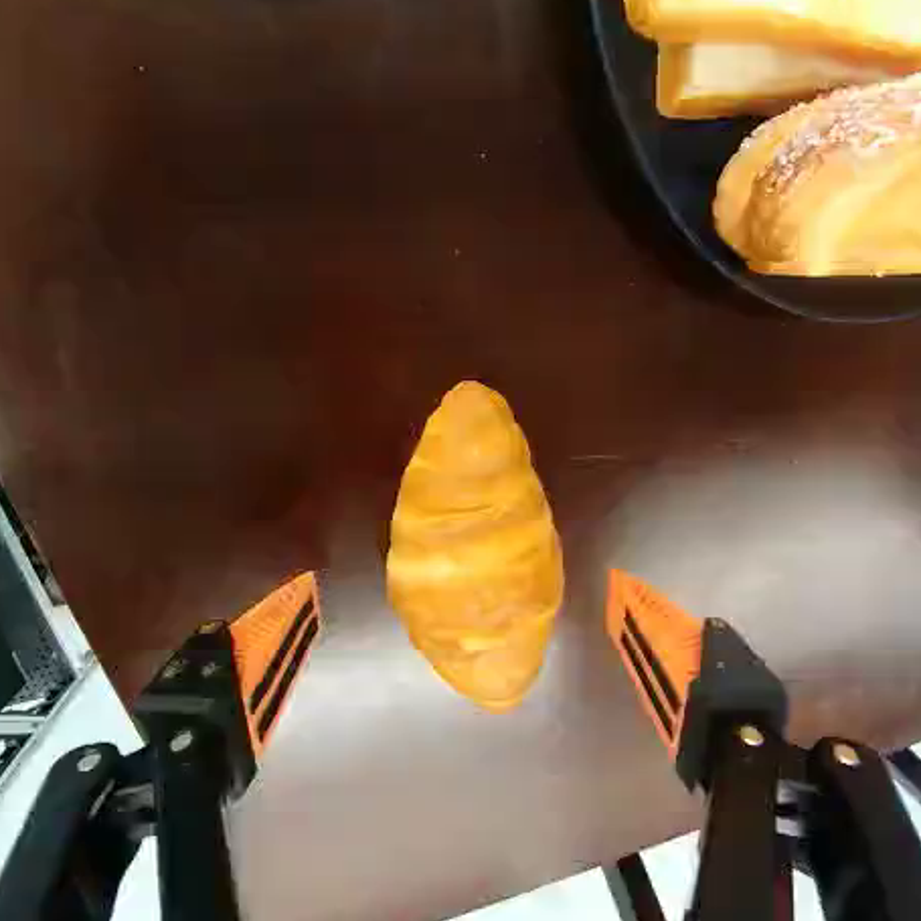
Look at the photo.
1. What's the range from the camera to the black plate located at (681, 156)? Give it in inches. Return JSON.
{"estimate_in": 6.8}
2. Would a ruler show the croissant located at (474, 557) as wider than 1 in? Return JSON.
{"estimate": true}
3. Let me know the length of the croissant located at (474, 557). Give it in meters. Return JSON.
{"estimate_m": 0.118}
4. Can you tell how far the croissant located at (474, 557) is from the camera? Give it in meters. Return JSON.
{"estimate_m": 0.167}
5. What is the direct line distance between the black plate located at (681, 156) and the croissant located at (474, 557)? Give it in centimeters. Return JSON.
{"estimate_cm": 16.2}
